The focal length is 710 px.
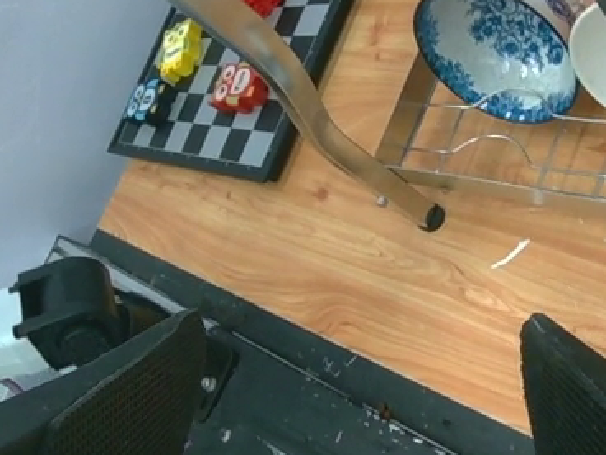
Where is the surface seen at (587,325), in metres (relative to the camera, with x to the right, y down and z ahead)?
(0.183, 0.063, 0.437)

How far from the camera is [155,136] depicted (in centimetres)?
83.7

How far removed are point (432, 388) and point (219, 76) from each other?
44.5 centimetres

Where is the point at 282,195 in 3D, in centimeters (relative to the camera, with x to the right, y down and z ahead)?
(-1.8, -3.0, 68.4)

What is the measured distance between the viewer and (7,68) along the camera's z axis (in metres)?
0.85

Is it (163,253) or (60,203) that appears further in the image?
(60,203)

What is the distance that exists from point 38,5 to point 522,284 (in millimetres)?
657

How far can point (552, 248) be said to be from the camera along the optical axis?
473 mm

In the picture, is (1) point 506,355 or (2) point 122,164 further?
(2) point 122,164

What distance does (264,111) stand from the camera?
2.348 ft

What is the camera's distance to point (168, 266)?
767 mm

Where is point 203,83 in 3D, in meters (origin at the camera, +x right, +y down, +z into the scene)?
(-0.109, -0.161, 0.813)

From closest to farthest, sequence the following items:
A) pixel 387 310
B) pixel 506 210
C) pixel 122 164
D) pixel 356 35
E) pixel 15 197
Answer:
pixel 506 210 < pixel 387 310 < pixel 356 35 < pixel 15 197 < pixel 122 164

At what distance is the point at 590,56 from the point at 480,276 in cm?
17.9

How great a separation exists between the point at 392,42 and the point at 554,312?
31.8cm

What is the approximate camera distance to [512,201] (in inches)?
20.01

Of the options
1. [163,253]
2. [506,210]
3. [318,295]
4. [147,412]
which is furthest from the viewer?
[163,253]

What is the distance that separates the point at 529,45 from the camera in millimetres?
479

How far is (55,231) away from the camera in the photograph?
92.8 cm

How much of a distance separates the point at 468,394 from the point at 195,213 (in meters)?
0.39

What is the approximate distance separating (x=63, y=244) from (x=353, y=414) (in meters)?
0.53

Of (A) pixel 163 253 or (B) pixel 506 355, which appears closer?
(B) pixel 506 355

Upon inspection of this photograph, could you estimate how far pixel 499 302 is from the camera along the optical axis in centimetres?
48.6
